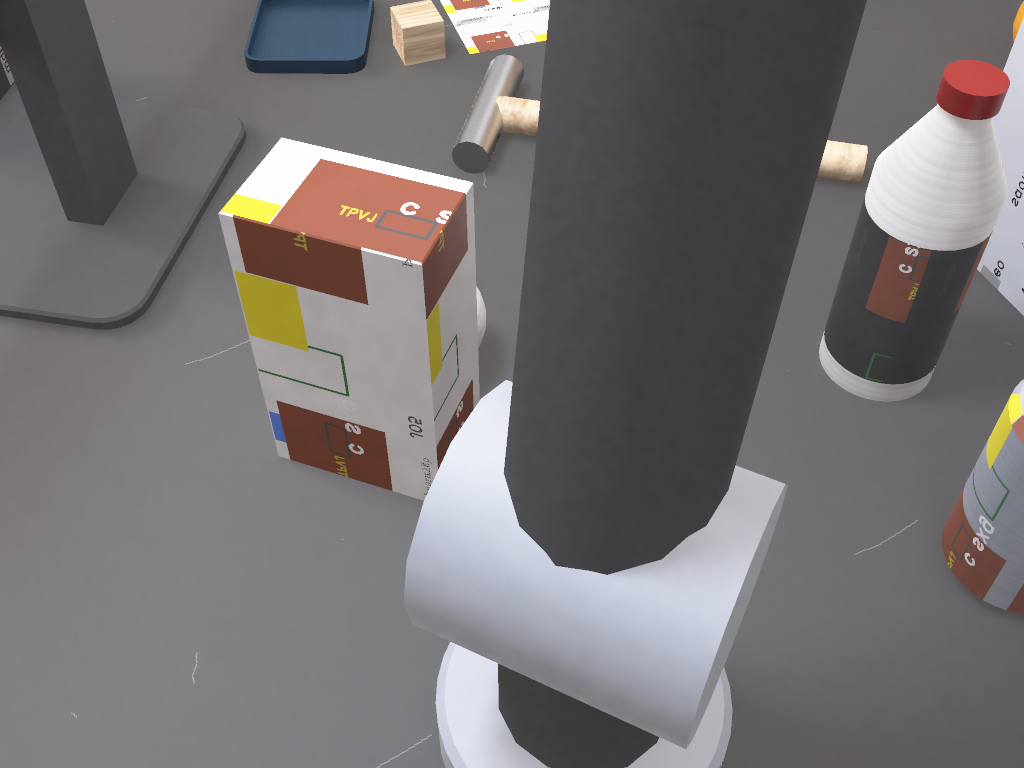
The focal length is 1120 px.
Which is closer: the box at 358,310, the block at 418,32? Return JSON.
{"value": "box"}
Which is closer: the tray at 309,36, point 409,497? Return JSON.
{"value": "point 409,497"}
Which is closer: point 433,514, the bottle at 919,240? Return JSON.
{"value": "point 433,514"}
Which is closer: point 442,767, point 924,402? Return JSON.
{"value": "point 442,767"}
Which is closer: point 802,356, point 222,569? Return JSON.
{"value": "point 222,569"}
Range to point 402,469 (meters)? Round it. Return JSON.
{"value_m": 0.58}
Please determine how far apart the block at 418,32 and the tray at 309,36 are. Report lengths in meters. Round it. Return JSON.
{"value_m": 0.10}
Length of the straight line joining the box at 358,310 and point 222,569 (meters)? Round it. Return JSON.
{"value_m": 0.16}
